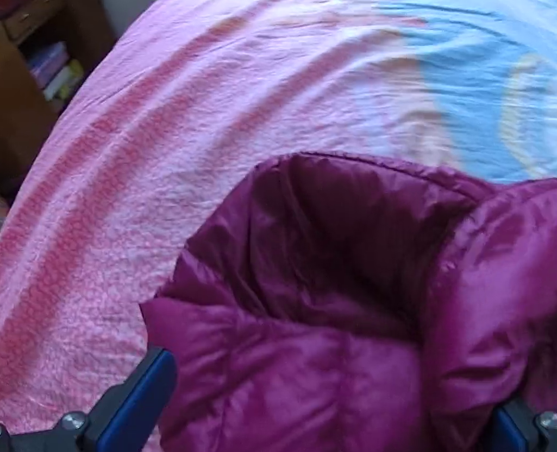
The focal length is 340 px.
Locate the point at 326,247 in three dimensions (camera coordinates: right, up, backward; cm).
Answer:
(2.2, -1.0, -15.4)

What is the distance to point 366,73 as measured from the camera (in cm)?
26.7

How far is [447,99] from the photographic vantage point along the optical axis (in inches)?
9.51

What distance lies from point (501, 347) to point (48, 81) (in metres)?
1.726

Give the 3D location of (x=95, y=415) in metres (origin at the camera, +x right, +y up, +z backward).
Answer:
(-0.051, -0.050, -0.070)

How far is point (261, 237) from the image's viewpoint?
153 mm

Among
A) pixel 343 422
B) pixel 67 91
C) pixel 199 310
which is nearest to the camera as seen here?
pixel 343 422

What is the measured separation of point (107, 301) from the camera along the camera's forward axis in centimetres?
17.7

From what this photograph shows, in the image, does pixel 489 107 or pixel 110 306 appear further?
pixel 489 107

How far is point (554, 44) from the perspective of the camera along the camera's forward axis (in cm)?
32.1

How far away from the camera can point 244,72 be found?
282 mm

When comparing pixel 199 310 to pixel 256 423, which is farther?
pixel 199 310

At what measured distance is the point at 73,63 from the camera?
134.1 cm

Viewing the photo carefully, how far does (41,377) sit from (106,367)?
0.191ft

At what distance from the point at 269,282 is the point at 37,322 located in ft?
0.544

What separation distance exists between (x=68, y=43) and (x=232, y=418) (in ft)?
6.370

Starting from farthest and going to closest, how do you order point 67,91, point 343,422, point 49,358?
1. point 67,91
2. point 49,358
3. point 343,422

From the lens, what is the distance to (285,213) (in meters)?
0.156

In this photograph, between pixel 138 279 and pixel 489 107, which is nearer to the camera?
pixel 138 279

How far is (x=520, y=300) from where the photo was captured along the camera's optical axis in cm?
8.2

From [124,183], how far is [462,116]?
263 mm

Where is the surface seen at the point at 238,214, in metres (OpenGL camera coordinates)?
(-0.018, 0.005, -0.153)

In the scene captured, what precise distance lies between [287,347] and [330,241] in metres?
0.054
